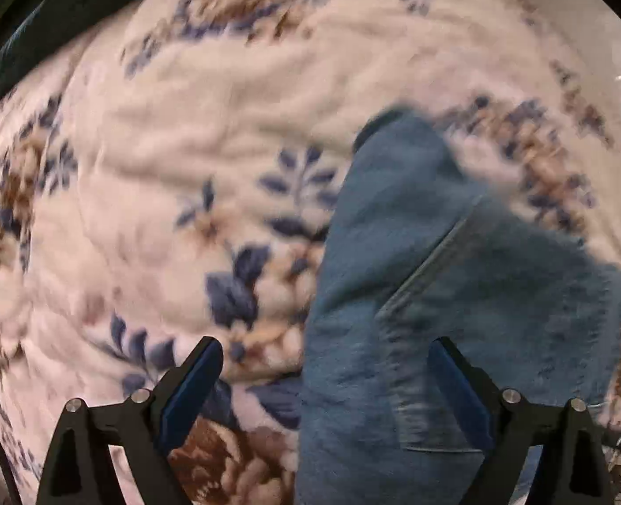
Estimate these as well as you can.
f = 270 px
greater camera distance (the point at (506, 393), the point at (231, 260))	the point at (231, 260)
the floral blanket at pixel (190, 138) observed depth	16.3 centimeters
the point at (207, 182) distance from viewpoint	16.6 centimeters
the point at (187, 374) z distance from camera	8.0 centimeters
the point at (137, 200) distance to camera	15.6 centimeters
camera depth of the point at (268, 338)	15.3 centimeters
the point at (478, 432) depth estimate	5.7 centimeters
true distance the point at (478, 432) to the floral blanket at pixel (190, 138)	21.7 centimeters
